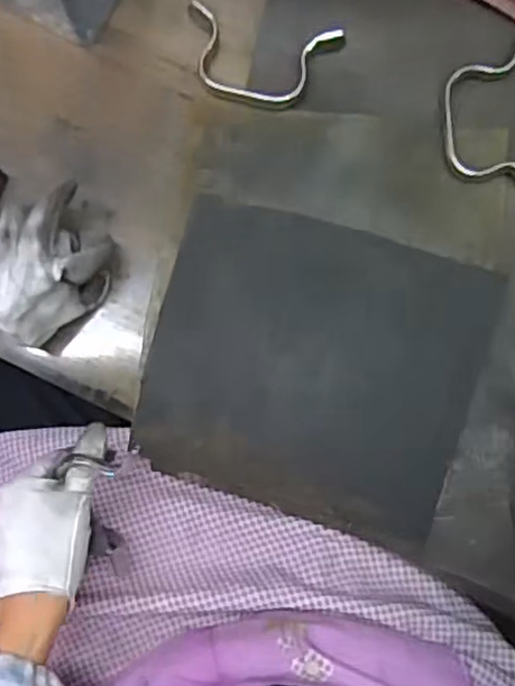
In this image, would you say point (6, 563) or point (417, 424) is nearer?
point (6, 563)

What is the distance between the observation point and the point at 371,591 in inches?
19.59

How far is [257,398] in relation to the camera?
1.569 ft

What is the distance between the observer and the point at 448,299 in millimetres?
486

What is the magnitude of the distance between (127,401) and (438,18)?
327 millimetres

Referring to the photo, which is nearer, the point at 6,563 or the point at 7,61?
the point at 6,563

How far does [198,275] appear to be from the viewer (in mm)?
487

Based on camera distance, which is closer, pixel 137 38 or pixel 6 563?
pixel 6 563

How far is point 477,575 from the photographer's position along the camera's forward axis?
0.472m

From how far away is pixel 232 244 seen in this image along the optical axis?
49.0 centimetres

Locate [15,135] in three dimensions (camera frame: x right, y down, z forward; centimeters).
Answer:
(-16.8, -14.0, 51.2)

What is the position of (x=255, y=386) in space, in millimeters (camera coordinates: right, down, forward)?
(-3, 31, 479)

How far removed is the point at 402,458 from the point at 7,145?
33.9 centimetres

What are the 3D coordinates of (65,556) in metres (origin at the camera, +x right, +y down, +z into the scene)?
(-0.116, 0.130, 0.423)

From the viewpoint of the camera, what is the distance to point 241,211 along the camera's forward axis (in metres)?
0.493

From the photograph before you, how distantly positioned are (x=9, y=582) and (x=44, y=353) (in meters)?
0.155

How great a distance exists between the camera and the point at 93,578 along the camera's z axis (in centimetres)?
51.0

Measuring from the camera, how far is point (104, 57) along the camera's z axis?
525 millimetres

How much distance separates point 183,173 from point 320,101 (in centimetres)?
10.2

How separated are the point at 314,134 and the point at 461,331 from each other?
163 mm

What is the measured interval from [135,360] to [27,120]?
182 millimetres
